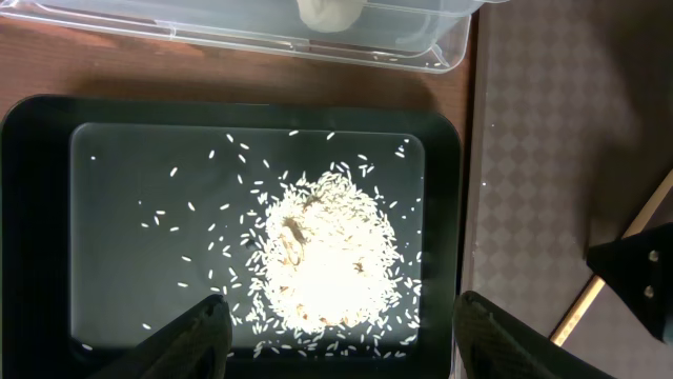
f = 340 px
How do I reposition the tool tip sideways and up or down so it's aimed at the brown tray located at <547, 125>? No need to be exact. Use a full sentence.
You point straight at the brown tray located at <547, 125> after moving 0.16 meters to the right and 0.00 meters up.
Does the black tray located at <43, 211> lie on the left-hand or right-hand side of the gripper? Use a full sentence.
From the hand's current position, the black tray located at <43, 211> is to the left.
how far do the fingers have to go forward to get to the black tray located at <43, 211>
No need to be exact. Use a full sentence.
In the pointing direction, the distance still to close between the jaws and the black tray located at <43, 211> is 0.11 meters.
Give me the range from the camera to the brown tray located at <547, 125>. No need to be exact. Use a full sentence.
As far as I can tell, the brown tray located at <547, 125> is 0.25 meters from the camera.
